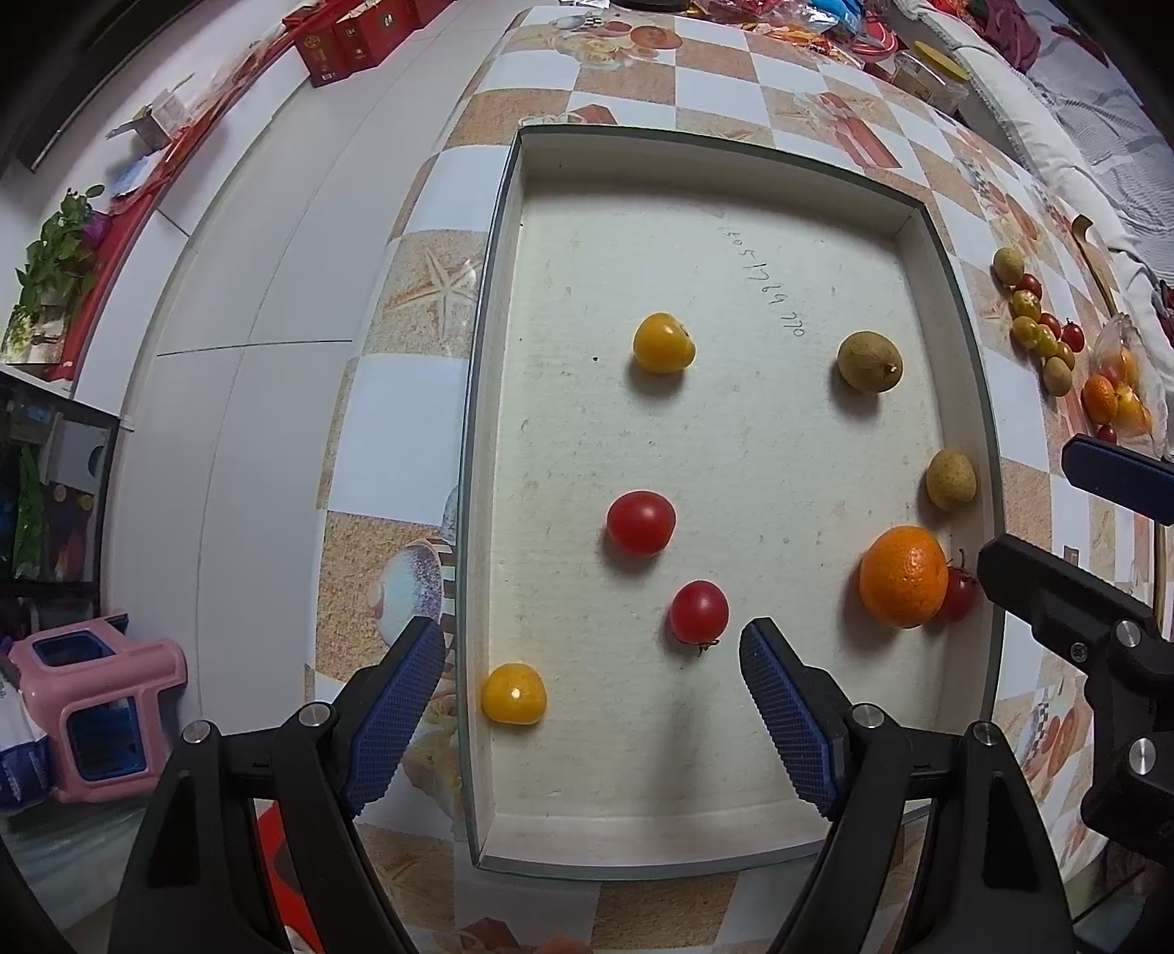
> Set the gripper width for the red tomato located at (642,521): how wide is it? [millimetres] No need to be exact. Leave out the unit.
23
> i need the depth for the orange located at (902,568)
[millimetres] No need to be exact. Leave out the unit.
131
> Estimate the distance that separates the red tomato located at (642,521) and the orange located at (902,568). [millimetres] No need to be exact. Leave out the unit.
96
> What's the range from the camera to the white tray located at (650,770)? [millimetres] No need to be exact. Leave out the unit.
151
